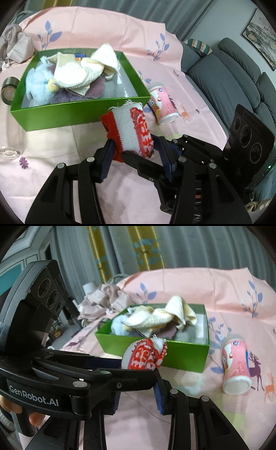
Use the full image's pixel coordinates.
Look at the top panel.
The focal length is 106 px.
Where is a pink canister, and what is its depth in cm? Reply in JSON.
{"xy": [162, 107], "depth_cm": 25.0}
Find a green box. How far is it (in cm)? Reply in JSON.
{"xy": [69, 112], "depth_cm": 13.8}
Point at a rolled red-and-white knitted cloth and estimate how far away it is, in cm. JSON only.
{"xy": [129, 130], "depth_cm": 10.2}
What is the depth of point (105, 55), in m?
0.182
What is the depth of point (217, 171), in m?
0.054
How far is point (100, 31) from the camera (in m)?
0.326
